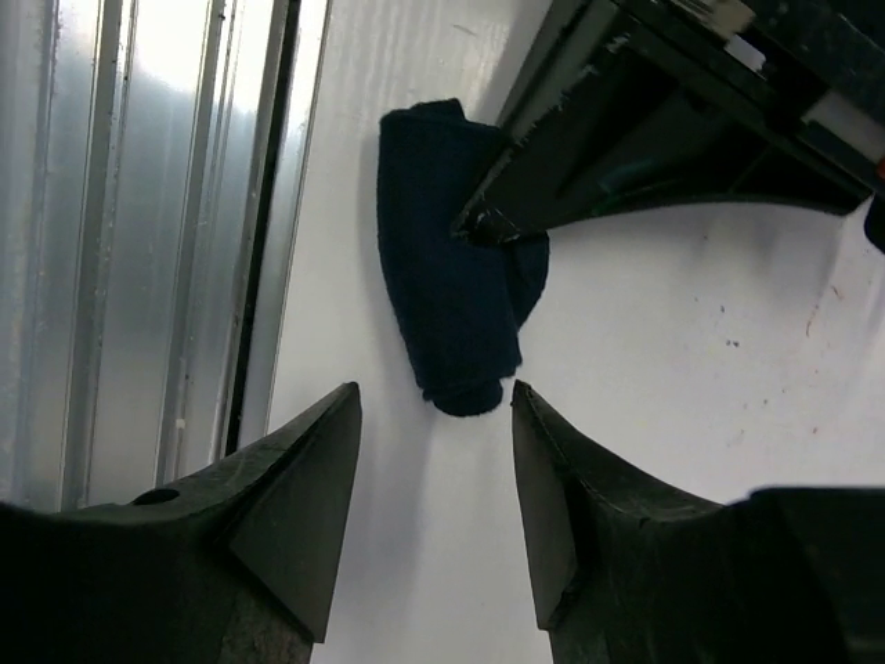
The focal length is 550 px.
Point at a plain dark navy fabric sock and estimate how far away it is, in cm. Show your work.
Pixel: (462, 298)
Endpoints: (427, 103), (501, 400)
Span in the image = √((501 − 427)² + (400 − 103)²) = 306 px
Real span ≈ 10.3 cm
Depth = focal length × real span / span in the image = 550 × 10.3 / 306 = 18.5 cm
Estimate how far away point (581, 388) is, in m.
0.218
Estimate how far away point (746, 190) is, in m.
0.158
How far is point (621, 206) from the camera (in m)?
0.169
